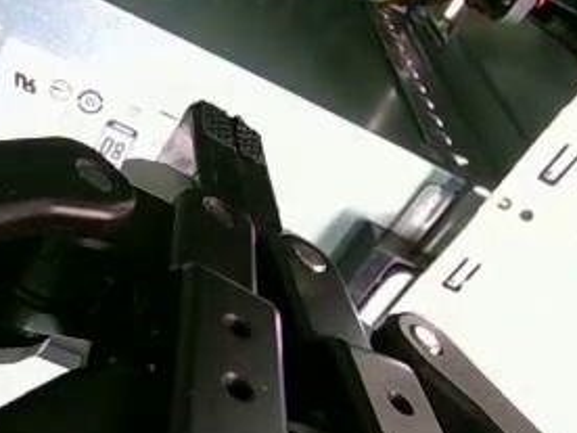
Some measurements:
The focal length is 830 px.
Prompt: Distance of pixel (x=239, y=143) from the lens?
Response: 154 mm

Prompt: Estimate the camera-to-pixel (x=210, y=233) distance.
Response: 116 mm

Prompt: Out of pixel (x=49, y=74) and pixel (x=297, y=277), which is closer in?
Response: Pixel (x=297, y=277)

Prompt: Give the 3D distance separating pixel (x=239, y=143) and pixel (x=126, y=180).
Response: 41 mm

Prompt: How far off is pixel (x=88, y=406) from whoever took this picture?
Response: 82 mm

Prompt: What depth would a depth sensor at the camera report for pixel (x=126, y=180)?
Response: 116 mm

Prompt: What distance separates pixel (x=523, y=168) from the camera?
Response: 208 mm

